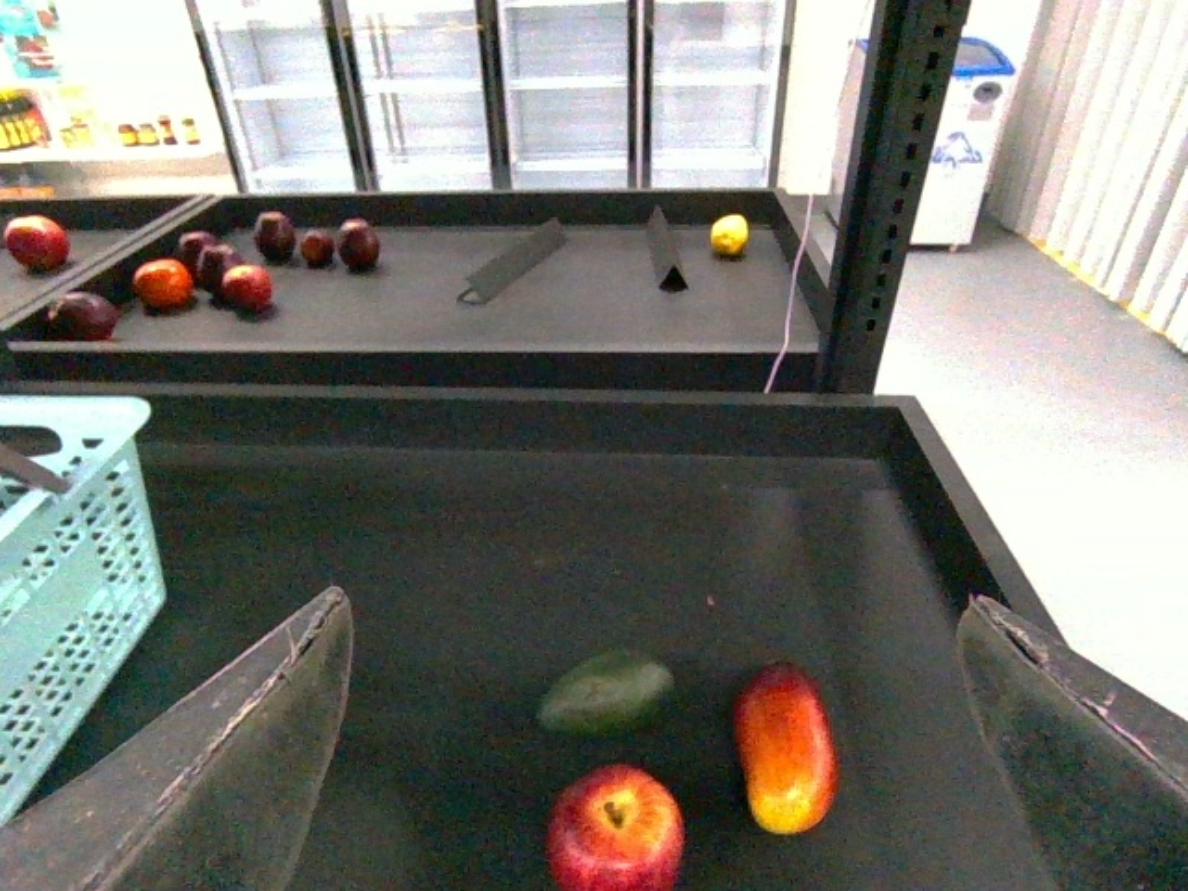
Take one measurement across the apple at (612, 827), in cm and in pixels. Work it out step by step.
Real size: about 7.7 cm
Endpoints: (550, 827), (684, 827)
Apparent size = 684 - 550 = 134 px
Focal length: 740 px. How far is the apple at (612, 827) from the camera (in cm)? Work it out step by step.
Depth = focal length * real size / apparent size = 740 * 7.7 / 134 = 42.5 cm
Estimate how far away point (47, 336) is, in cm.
108.1
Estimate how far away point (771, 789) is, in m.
0.455
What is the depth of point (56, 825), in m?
0.061
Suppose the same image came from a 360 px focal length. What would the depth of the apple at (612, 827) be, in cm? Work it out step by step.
Depth = focal length * real size / apparent size = 360 * 7.7 / 134 = 20.7 cm
